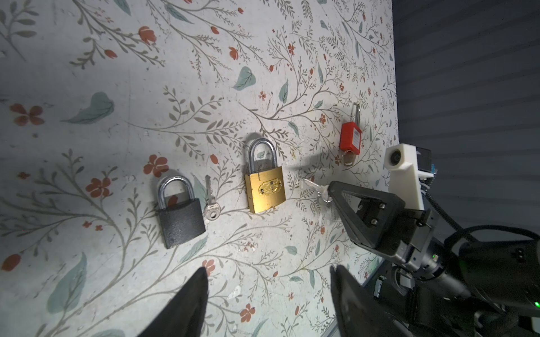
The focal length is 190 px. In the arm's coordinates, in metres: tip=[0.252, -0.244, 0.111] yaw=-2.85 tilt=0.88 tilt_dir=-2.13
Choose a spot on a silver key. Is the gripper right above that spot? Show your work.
Silver key: at (212, 209)
Spot straight below the gripper: (193, 237)
Offset right in the image: about 0.018 m
Offset up in the image: about 0.021 m
Image right, in the arm's axes = (cos(yaw), sin(yaw)) = (cos(-2.85), sin(-2.85)) = (-0.958, -0.287)
Image up, in the arm's axes = (-sin(yaw), cos(yaw)) = (0.287, -0.958)
Move = offset right * image right + offset up * image up = 0.018 * (-0.958, -0.287) + 0.021 * (0.287, -0.958) = (-0.011, -0.025) m
Goal = tip + move = (0.252, -0.244) + (-0.011, -0.025) = (0.241, -0.269) m
Length of the move = sqrt((-0.011)^2 + (-0.025)^2) = 0.027 m
Lined up (within 0.02 m)? 0.027 >= 0.02, so no
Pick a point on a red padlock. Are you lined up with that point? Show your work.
Red padlock: at (351, 132)
Spot straight below the gripper: (193, 237)
Offset right in the image: about 0.257 m
Offset up in the image: about 0.123 m
Image right, in the arm's axes = (cos(yaw), sin(yaw)) = (cos(-2.85), sin(-2.85)) = (-0.958, -0.287)
Image up, in the arm's axes = (-sin(yaw), cos(yaw)) = (0.287, -0.958)
Move = offset right * image right + offset up * image up = 0.257 * (-0.958, -0.287) + 0.123 * (0.287, -0.958) = (-0.211, -0.192) m
Goal = tip + move = (0.252, -0.244) + (-0.211, -0.192) = (0.041, -0.436) m
Length of the move = sqrt((-0.211)^2 + (-0.192)^2) = 0.285 m
Lined up (within 0.02 m)? 0.285 >= 0.02, so no
